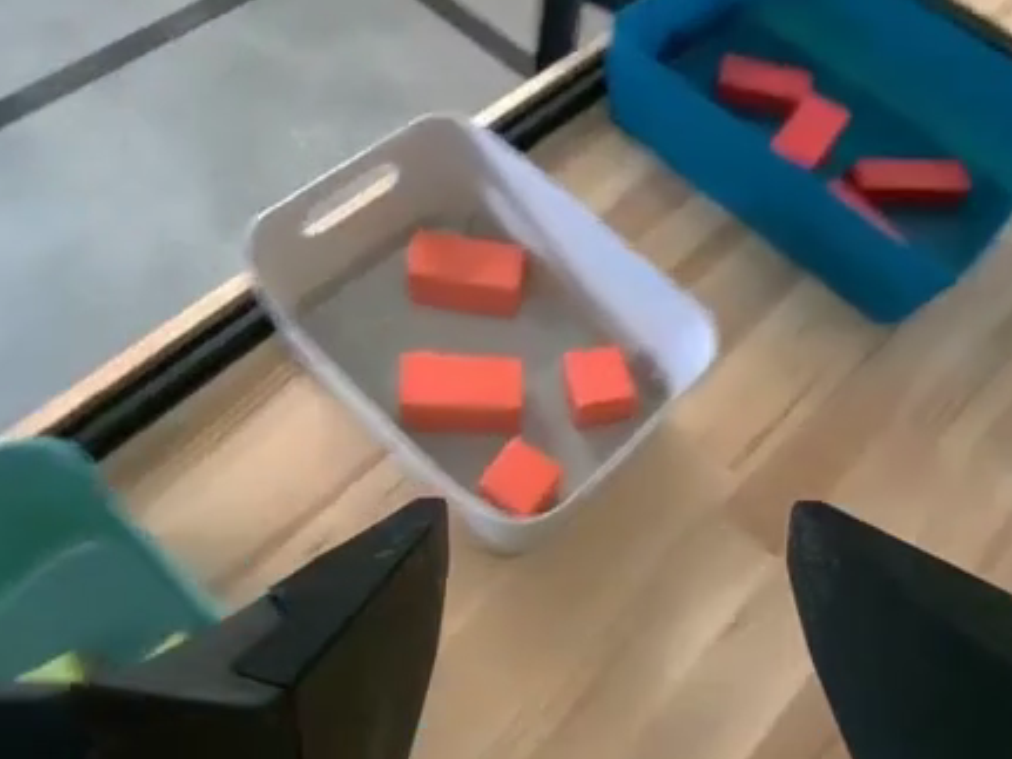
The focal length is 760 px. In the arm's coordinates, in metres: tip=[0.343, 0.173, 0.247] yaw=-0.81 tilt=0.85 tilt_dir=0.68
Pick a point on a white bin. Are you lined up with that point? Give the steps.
White bin: at (442, 177)
Going straight down, the gripper lands at: (536, 726)
Gap right in the picture ≈ -0.060 m
Gap up in the picture ≈ 0.269 m
Picture right, in the arm's axes = (cos(yaw), sin(yaw)) = (cos(-0.81), sin(-0.81)) = (0.689, -0.724)
Picture up, in the arm's axes = (-sin(yaw), cos(yaw)) = (0.724, 0.689)
Move = gap right × picture right + gap up × picture up = -0.060 × (0.689, -0.724) + 0.269 × (0.724, 0.689) = (0.153, 0.229) m
Target = tip + move = (0.343, 0.173) + (0.153, 0.229) = (0.496, 0.402) m
Length of the move = √(0.153² + 0.229²) = 0.275 m
Lined up (within 0.02 m)? 0.275 ≥ 0.02, so no
